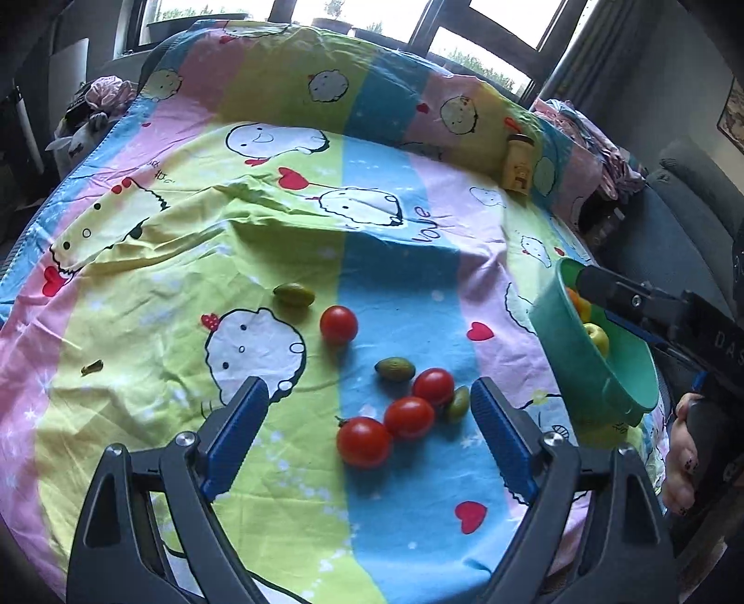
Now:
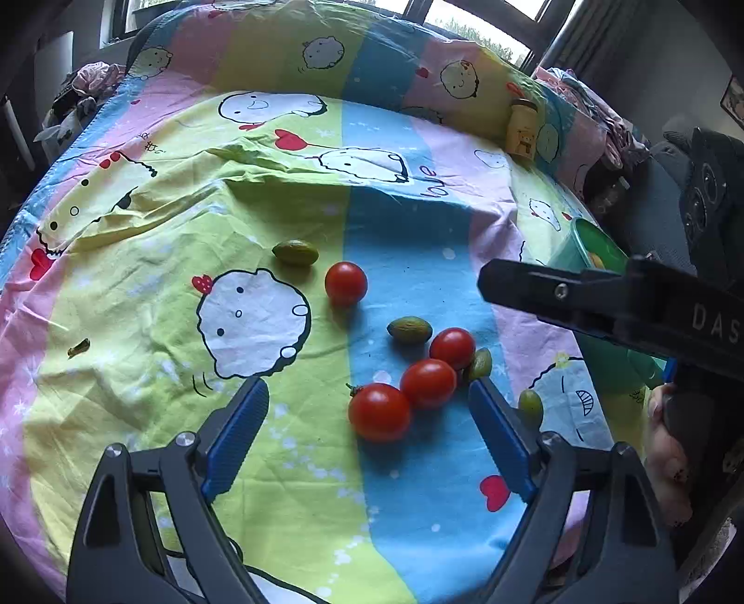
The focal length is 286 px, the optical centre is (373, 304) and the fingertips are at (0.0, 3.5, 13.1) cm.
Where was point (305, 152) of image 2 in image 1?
[306, 192]
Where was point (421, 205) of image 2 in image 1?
[412, 250]
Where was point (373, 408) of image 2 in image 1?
[358, 438]
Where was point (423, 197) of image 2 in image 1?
[415, 242]
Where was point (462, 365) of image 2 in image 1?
[442, 402]
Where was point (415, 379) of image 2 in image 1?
[397, 414]
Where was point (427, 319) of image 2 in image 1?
[411, 359]
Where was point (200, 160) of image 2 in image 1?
[208, 197]
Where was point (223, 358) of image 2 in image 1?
[228, 388]
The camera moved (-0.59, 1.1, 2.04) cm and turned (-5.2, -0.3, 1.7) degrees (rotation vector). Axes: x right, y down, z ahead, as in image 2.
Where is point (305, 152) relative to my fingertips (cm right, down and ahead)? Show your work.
Same point in image 1: (306, 192)
Lens distortion: too large to triangulate
Depth ~ 27.2 cm
Right of the camera ~ -7.3 cm
Down from the camera ~ -16.5 cm
From the fingertips = (right, down, depth) - fingertips = (-7.3, -16.5, 27.2) - (0.0, 3.5, 13.1) = (-7.3, -20.0, 14.1) cm
Between the fingers? no
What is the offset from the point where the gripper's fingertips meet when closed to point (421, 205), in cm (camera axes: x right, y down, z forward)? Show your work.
Same point in image 1: (412, 250)
Lens distortion: too large to triangulate
Depth ~ 23.7 cm
Right of the camera ~ 4.3 cm
Down from the camera ~ -8.6 cm
From the fingertips = (right, down, depth) - fingertips = (4.3, -8.6, 23.7) - (0.0, 3.5, 13.1) = (4.3, -12.1, 10.6) cm
Between the fingers? no
